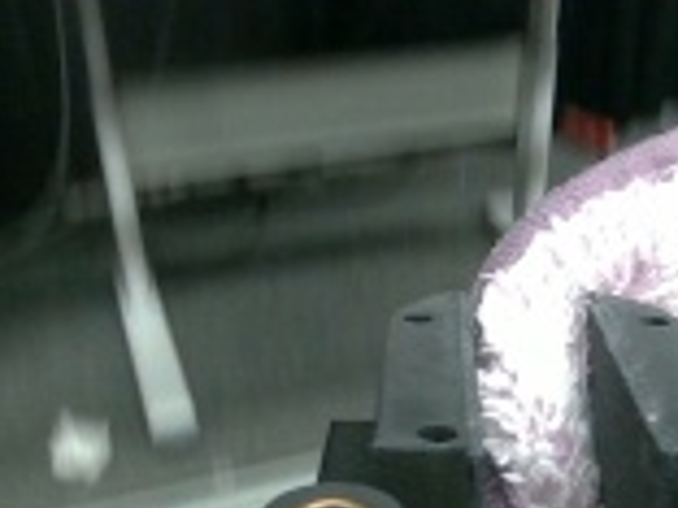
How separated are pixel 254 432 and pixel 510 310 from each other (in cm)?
132.0

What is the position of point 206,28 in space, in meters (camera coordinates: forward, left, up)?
(1.838, 0.243, 0.420)

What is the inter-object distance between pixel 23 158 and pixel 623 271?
6.171 ft

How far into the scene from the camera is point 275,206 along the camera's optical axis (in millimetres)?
1993

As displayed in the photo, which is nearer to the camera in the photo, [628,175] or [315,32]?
[628,175]

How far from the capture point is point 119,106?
151.4cm

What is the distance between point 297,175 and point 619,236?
79.16 inches

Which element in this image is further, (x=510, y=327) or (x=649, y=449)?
(x=510, y=327)

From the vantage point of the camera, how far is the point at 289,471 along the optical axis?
131.5cm

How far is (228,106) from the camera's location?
1.570 meters

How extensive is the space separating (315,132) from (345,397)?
1.546 feet

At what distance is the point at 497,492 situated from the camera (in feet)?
0.282

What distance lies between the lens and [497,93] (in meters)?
1.711

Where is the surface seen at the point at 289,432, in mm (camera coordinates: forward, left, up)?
(1381, 71, -262)

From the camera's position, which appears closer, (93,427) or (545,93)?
(93,427)

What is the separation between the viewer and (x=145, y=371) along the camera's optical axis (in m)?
1.449

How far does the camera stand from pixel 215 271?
1779 millimetres

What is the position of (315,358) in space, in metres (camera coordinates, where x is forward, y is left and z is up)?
(1.537, 0.036, -0.171)

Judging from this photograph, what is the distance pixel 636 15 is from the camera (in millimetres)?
2183

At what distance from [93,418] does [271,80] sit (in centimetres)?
60.2

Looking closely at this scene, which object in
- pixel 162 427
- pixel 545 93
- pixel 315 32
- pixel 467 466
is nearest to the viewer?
pixel 467 466

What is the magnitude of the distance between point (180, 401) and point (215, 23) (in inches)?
30.93

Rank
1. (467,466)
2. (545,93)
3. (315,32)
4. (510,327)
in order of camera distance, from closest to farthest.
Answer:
(467,466) < (510,327) < (545,93) < (315,32)
